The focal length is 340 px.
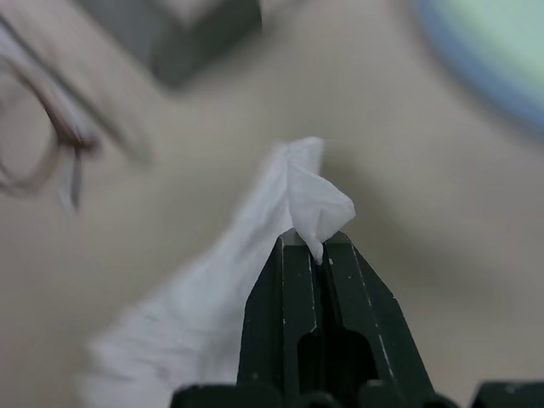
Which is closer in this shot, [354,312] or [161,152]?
[354,312]

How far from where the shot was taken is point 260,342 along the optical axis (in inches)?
2.37

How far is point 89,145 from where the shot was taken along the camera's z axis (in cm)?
16.4

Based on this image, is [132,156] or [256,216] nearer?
[256,216]

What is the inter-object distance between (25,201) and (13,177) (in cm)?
1.5

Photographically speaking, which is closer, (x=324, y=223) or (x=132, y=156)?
(x=324, y=223)

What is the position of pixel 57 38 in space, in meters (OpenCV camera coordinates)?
(-0.117, -0.092, 0.182)

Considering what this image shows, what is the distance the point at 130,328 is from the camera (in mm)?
128

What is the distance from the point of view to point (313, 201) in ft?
0.295

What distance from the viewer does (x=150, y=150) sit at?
160 millimetres

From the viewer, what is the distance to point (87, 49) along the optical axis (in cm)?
17.9

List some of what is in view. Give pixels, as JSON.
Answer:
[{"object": "tissue", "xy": [256, 256]}]

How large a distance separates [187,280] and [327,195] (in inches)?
2.65

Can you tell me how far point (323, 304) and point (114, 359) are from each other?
0.097 m

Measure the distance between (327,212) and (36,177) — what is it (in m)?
0.151

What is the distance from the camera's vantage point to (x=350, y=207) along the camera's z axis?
0.092 m

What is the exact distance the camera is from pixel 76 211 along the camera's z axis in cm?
15.7

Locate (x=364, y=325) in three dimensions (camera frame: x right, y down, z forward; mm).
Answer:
(17, 22, 61)
